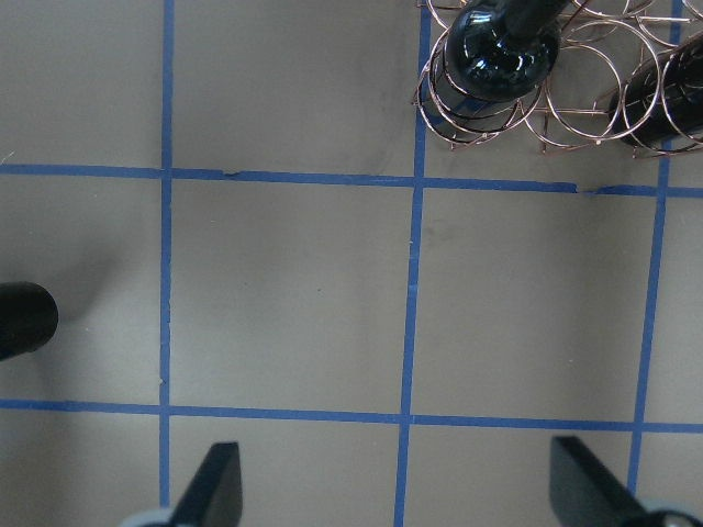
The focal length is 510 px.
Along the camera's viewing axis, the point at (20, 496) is 527 mm out.
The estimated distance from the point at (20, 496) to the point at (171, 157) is 390 mm.
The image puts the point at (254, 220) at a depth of 496 mm.
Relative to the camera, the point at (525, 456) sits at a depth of 521 mm.
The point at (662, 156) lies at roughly 486 mm from the camera.
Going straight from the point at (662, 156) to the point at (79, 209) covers 567 mm.
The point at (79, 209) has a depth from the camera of 495 mm.
